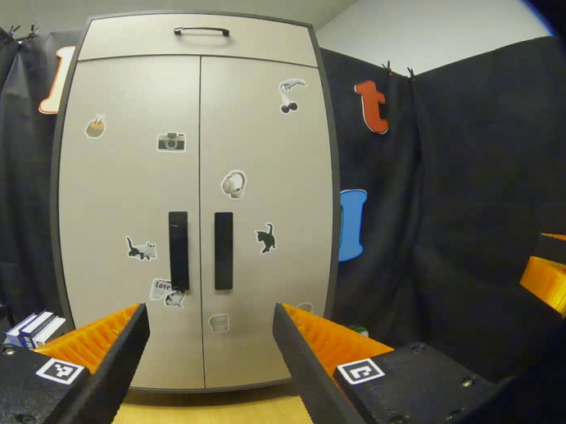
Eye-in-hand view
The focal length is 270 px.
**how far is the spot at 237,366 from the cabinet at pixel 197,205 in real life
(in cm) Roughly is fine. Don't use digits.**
Thirty-nine centimetres.

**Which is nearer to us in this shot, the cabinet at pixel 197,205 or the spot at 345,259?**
The cabinet at pixel 197,205.

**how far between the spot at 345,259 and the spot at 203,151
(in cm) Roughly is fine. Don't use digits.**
Seventy-eight centimetres.

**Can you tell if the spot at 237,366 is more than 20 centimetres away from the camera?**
Yes.

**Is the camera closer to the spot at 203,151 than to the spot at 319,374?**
No.

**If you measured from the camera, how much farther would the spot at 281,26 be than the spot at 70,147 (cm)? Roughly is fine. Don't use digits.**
Fifteen centimetres.

